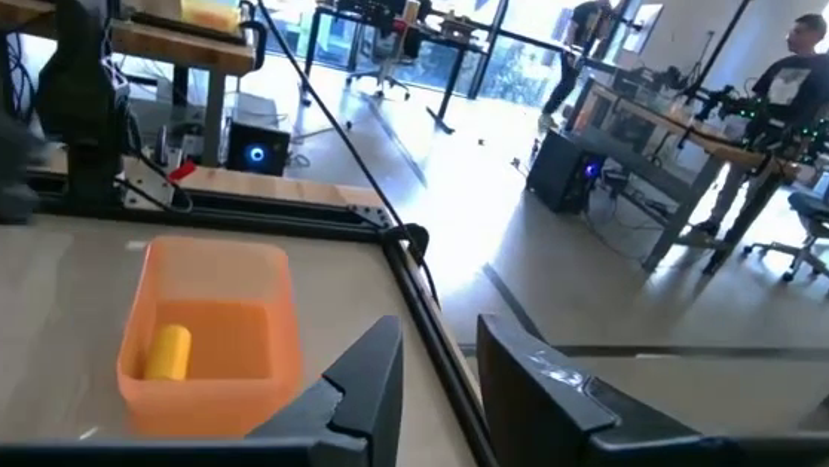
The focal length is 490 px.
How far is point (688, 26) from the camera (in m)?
3.496
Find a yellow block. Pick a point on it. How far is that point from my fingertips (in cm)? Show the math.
Where the fingertips would meet: pixel (450, 340), depth ≈ 10.9 cm
Yellow block: pixel (167, 351), depth ≈ 38.7 cm
Forward = object depth − fingertip depth = 38.7 − 10.9 = 27.8 cm
Right of the fingertips ≈ -20.1 cm
Down from the fingertips ≈ 5.7 cm
Straight-line distance = √(forward² + right² + down²) = √(27.8² + (-20.1)² + 5.7²) = 34.8 cm
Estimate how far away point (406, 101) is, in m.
4.709
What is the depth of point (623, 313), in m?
2.444
